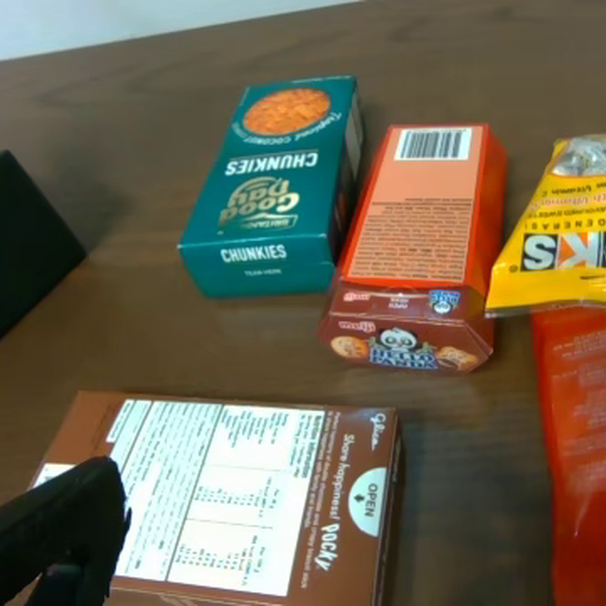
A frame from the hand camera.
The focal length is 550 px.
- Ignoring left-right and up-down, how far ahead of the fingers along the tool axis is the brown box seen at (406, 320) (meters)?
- 0.136m
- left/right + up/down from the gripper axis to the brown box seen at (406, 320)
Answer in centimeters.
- right by 1.0cm, down by 3.3cm
